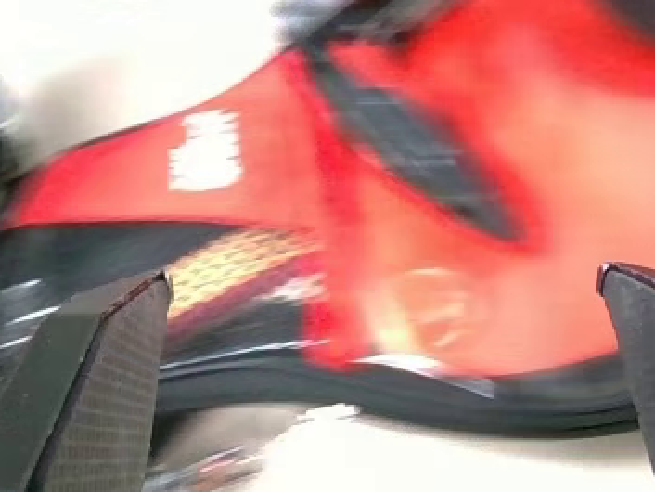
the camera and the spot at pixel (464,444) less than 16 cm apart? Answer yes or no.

no

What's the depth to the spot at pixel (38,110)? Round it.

32 cm

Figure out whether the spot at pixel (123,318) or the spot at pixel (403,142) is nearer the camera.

the spot at pixel (123,318)

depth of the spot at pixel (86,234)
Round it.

27 cm

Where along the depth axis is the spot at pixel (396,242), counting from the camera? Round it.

23 cm

